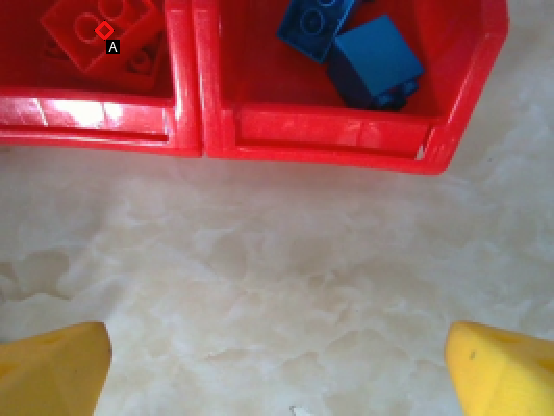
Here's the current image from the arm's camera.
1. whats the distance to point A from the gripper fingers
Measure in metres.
Roughly 0.165m.
